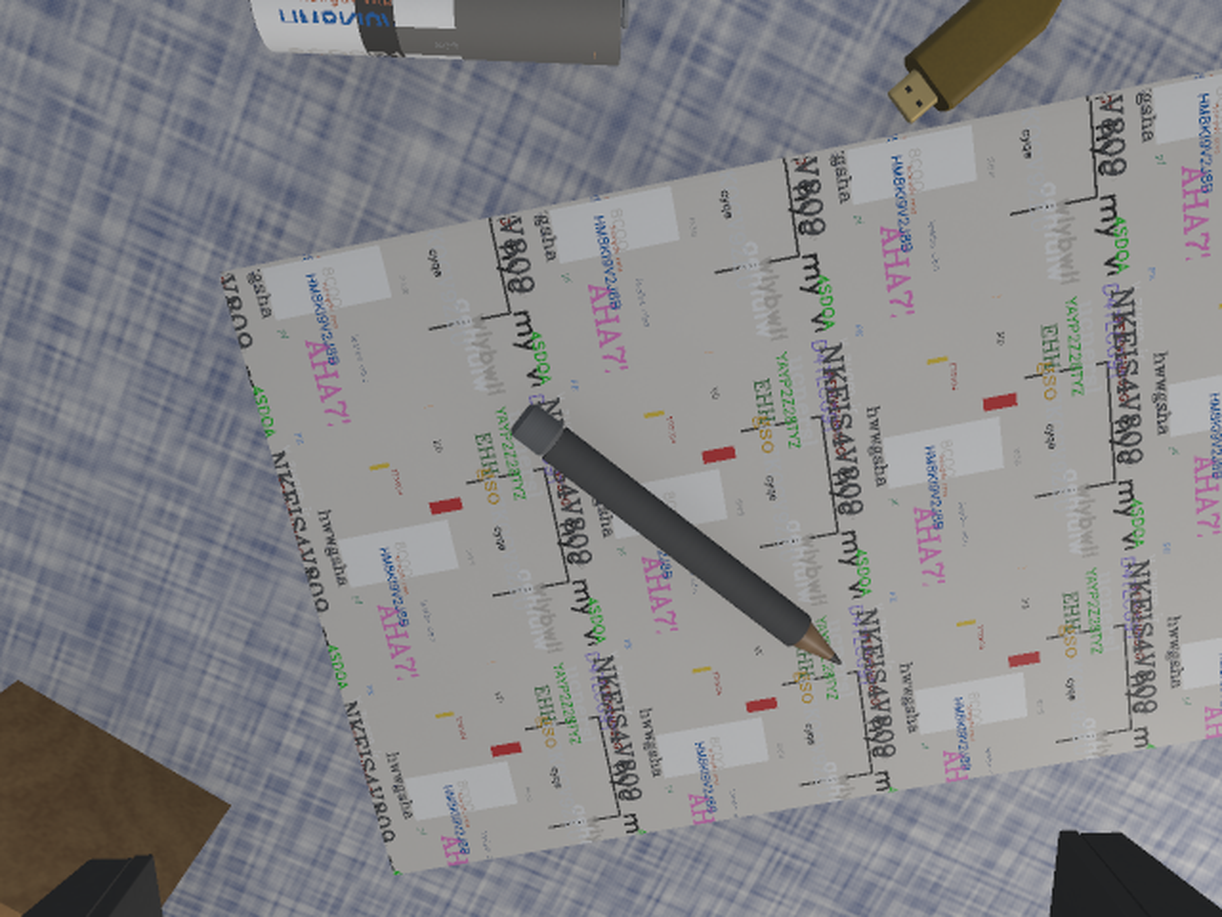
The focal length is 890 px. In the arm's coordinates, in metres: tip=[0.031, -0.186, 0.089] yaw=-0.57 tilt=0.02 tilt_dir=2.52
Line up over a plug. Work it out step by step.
Plug: pixel (967, 52)
Where the gripper would land: (612, 561)
Gap right in the picture: about 0.073 m
Gap up in the picture: about 0.103 m
Picture right, in the arm's axes = (cos(yaw), sin(yaw)) = (cos(-0.57), sin(-0.57)) = (0.842, -0.540)
Picture up, in the arm's axes = (-sin(yaw), cos(yaw)) = (0.540, 0.842)
Move = gap right * picture right + gap up * picture up = 0.073 * (0.842, -0.540) + 0.103 * (0.540, 0.842) = (0.117, 0.047) m
New position = tip + move = (0.031, -0.186) + (0.117, 0.047) = (0.148, -0.139) m
Length of the move = sqrt(0.117^2 + 0.047^2) = 0.126 m
Lined up before the move (within 0.02 m)? 0.126 >= 0.02, so no
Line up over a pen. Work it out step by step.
Pen: pixel (669, 532)
Where the gripper would land: (612, 561)
Gap right in the picture: about 0.012 m
Gap up in the picture: about 0.010 m
Picture right, in the arm's axes = (cos(yaw), sin(yaw)) = (cos(-0.57), sin(-0.57)) = (0.842, -0.540)
Picture up, in the arm's axes = (-sin(yaw), cos(yaw)) = (0.540, 0.842)
Move = gap right * picture right + gap up * picture up = 0.012 * (0.842, -0.540) + 0.010 * (0.540, 0.842) = (0.016, 0.002) m
New position = tip + move = (0.031, -0.186) + (0.016, 0.002) = (0.047, -0.184) m
Length of the move = sqrt(0.016^2 + 0.002^2) = 0.016 m
Lined up before the move (within 0.02 m)? 0.016 < 0.02, so yes
